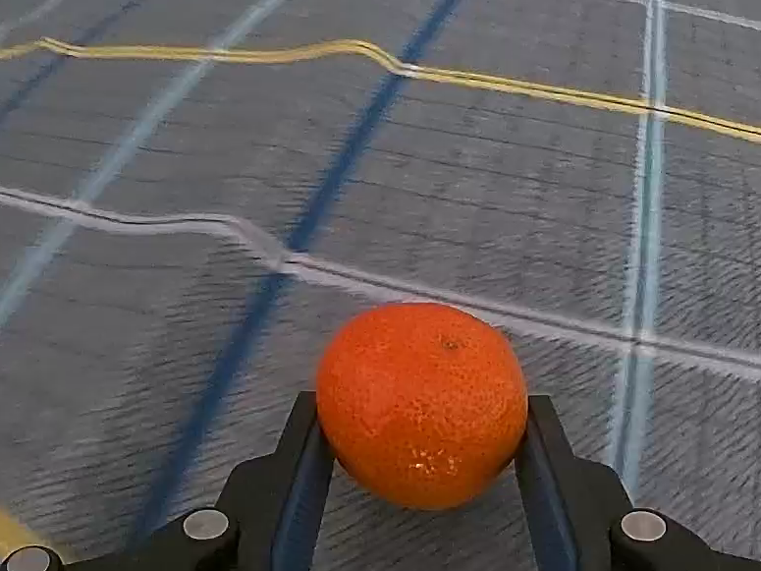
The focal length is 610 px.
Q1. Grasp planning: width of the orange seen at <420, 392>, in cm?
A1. 3.8 cm

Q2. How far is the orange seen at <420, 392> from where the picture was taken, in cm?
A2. 10.2 cm

